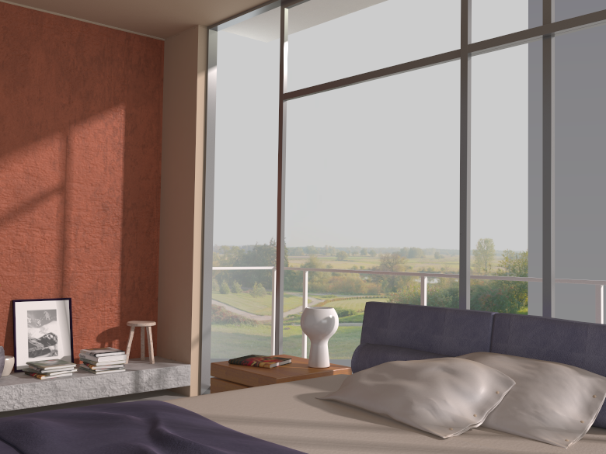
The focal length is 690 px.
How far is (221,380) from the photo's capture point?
13.2 ft

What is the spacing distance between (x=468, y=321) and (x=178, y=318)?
3.28 meters

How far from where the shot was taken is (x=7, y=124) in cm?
543

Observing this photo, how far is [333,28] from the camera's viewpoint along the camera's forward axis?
908 inches

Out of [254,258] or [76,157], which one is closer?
[76,157]

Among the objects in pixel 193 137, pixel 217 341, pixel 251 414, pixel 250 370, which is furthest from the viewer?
pixel 217 341

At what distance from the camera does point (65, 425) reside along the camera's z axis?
249 cm

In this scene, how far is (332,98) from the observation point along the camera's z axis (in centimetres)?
2297

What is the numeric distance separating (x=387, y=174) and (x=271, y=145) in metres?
3.97

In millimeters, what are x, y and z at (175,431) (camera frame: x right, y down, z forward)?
(-443, 713, 2425)

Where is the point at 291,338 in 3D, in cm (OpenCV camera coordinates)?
(-36, 367, 2267)

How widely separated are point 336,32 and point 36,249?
19003 millimetres

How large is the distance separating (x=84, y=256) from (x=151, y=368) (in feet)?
3.61

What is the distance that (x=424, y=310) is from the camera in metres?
3.53

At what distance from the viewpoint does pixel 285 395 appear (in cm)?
319

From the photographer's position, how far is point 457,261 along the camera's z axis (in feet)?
75.0

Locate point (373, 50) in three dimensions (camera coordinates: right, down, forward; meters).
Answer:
(2.37, -5.93, 23.05)

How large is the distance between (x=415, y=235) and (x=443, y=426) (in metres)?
20.6

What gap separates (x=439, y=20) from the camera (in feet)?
75.9

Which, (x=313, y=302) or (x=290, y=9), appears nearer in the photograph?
(x=290, y=9)

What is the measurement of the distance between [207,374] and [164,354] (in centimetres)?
51

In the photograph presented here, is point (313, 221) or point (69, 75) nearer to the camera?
point (69, 75)

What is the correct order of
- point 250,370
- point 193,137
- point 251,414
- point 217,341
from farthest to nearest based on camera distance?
point 217,341 > point 193,137 > point 250,370 > point 251,414
